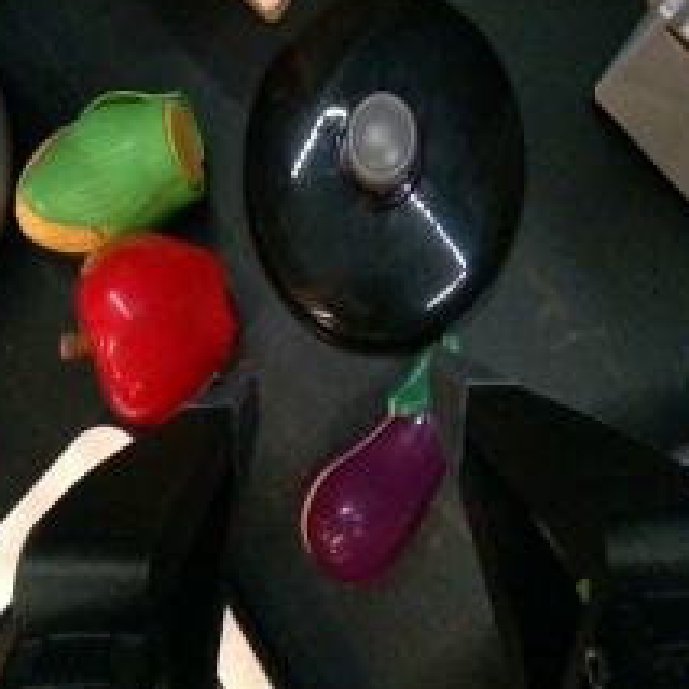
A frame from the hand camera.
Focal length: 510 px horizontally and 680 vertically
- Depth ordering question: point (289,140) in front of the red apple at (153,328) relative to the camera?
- No
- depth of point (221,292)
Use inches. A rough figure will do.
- 8 inches
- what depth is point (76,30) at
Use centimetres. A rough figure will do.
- 23 centimetres
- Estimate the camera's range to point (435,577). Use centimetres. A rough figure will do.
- 21 centimetres
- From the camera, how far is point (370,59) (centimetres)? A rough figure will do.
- 21 centimetres
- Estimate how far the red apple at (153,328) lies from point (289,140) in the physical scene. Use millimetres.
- 80 millimetres
